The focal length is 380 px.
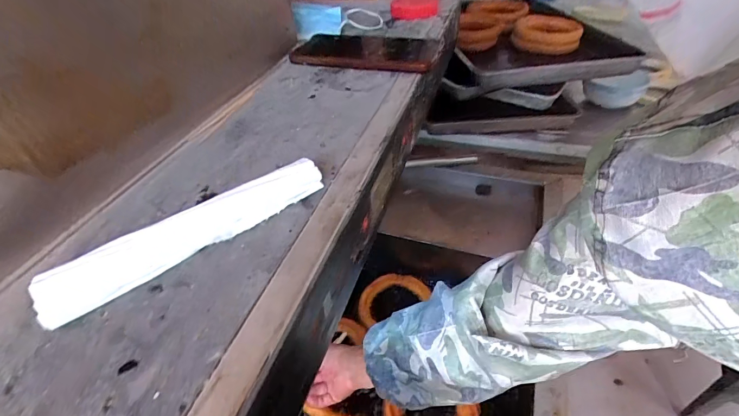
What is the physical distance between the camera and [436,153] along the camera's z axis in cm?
88.1

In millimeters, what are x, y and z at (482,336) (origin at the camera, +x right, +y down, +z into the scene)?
(110, 126, 367)

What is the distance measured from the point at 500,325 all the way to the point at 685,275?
16.8 centimetres

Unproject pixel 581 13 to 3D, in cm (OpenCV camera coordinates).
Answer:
(100.3, -92.1, 177.7)

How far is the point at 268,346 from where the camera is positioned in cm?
17.0

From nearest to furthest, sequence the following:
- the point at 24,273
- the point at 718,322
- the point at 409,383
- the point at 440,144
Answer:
1. the point at 24,273
2. the point at 718,322
3. the point at 409,383
4. the point at 440,144

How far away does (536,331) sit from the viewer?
1.176ft

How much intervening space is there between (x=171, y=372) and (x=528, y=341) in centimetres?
32.7

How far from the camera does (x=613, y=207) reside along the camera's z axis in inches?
10.25

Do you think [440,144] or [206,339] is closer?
[206,339]

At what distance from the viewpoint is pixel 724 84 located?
0.23m

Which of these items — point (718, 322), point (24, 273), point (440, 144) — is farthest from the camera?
point (440, 144)

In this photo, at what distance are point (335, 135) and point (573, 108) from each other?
947 mm

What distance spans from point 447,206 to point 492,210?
0.12 metres

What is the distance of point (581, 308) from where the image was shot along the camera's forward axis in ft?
1.05

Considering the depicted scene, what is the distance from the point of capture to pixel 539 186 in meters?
0.88

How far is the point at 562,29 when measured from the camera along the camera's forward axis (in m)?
0.94

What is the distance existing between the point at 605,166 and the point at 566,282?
10.5 cm

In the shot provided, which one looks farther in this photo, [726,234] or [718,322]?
[718,322]

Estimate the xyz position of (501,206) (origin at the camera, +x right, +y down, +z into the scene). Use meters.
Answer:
(0.335, -0.005, 0.950)

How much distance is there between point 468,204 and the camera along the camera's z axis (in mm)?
930

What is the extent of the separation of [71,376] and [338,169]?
0.596 feet

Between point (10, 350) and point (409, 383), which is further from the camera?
point (409, 383)
